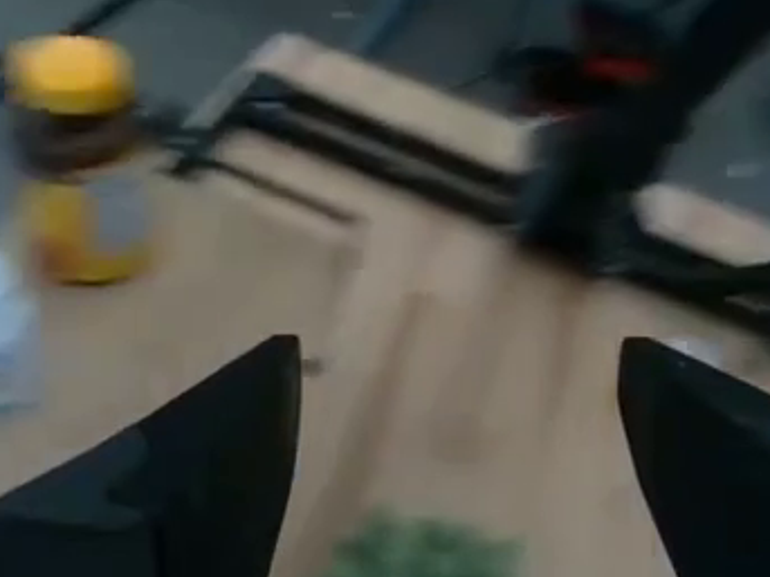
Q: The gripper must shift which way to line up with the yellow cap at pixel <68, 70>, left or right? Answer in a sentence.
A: To grasp the yellow cap at pixel <68, 70>, the jaws have to slide left.
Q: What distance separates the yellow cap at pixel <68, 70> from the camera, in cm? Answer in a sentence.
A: The yellow cap at pixel <68, 70> lies at roughly 35.1 cm from the camera.
